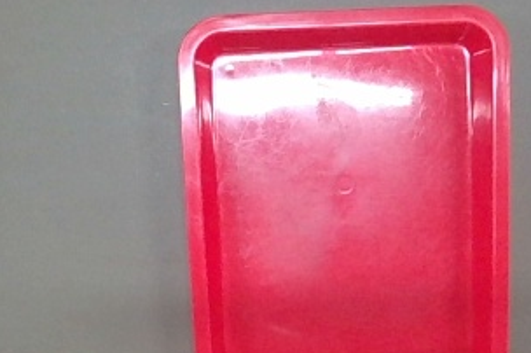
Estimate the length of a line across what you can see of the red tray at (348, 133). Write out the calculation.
Physical span ≈ 26.0 cm
Edge pixels: (189, 219), (507, 205)
Span in pixels = √((507 − 189)² + (219 − 205)²) = 318 px
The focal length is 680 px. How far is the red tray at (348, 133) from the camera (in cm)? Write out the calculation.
Distance from the camera = focal length × physical span / span in pixels = 680 × 26.0 / 318 = 55.6 cm
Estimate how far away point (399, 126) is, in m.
0.572
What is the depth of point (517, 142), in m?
0.574
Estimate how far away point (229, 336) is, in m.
0.599
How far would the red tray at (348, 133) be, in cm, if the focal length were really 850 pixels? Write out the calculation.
Distance from the camera = focal length × physical span / span in pixels = 850 × 26.0 / 318 = 69.5 cm
